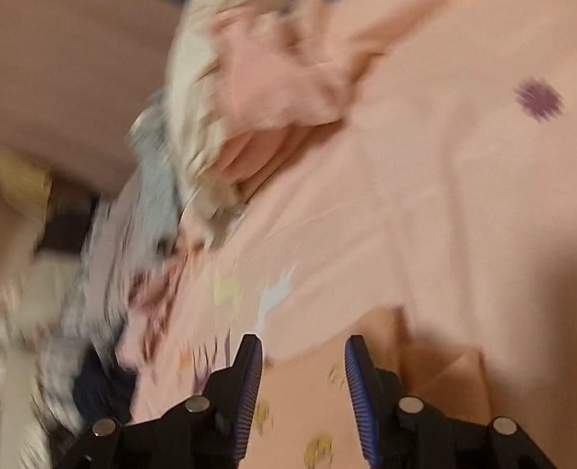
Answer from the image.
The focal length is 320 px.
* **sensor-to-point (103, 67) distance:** 97.2 cm
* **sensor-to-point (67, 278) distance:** 105.9 cm
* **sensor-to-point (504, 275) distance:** 12.3 cm
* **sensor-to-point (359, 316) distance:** 19.2 cm
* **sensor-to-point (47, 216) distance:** 129.3 cm
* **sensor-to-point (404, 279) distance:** 17.4 cm
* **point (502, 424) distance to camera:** 5.9 cm
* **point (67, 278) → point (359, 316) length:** 129.0 cm
